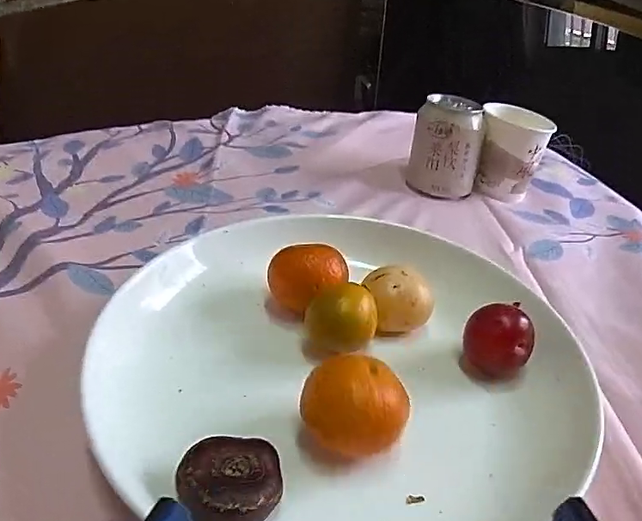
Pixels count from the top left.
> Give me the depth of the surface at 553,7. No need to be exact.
Approx. 1.22 metres
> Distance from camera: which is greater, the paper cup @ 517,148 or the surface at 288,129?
The surface at 288,129
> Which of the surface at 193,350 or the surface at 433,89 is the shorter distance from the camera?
The surface at 193,350
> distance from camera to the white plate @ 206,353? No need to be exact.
Approx. 0.28 metres
